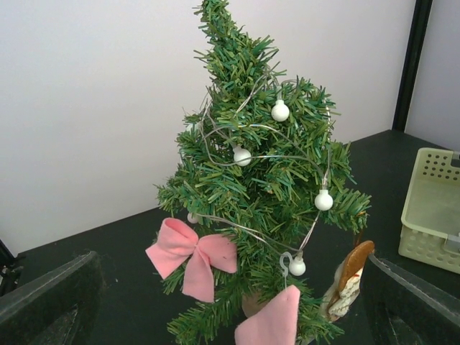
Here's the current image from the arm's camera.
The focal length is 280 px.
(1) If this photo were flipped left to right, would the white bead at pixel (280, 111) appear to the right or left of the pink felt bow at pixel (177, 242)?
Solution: left
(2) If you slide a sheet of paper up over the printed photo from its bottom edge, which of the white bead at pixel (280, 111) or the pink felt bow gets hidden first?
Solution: the pink felt bow
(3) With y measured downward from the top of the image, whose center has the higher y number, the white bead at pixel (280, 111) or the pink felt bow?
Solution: the pink felt bow
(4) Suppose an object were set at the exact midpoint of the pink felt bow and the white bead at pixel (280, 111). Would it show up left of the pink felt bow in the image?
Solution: no
